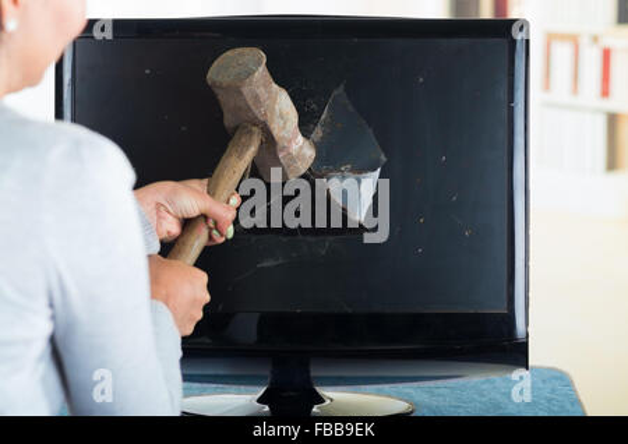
Q: Before I go further, how long is the monitor stand? Round it.
A: 1 foot
Q: What is the distance between the monitor stand near (295, 398) and the sweater sleeve near (106, 289), measured point to point? Round it.
A: 2 feet
Q: Hey, how wide's the computer monitor? Round it.
A: 2 feet
Q: Which is the more faraway one, the sweater sleeve near (106, 289) or the computer monitor?
A: the computer monitor
